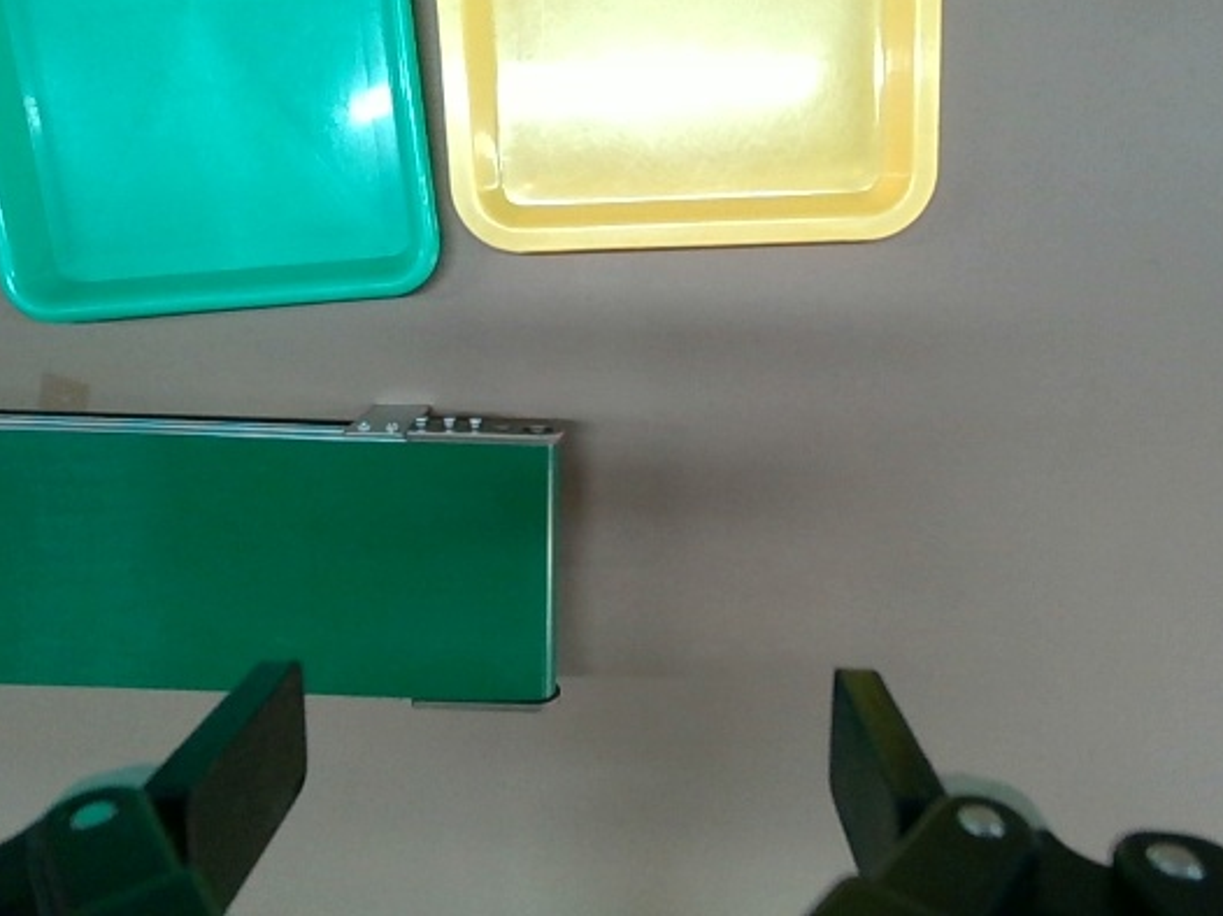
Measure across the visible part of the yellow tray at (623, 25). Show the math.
True span ≈ 26.4 cm
Endpoints: (440, 25), (938, 25)
Span in the image = 938 - 440 = 498 px
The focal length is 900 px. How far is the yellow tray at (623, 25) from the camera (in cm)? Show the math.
Distance = focal length * true span / span in the image = 900 * 26.4 / 498 = 47.7 cm
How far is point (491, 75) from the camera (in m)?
0.503
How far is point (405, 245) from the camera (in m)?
0.519
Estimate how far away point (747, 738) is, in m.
0.581
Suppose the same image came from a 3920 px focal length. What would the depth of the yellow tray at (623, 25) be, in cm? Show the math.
Distance = focal length * true span / span in the image = 3920 * 26.4 / 498 = 207.8 cm
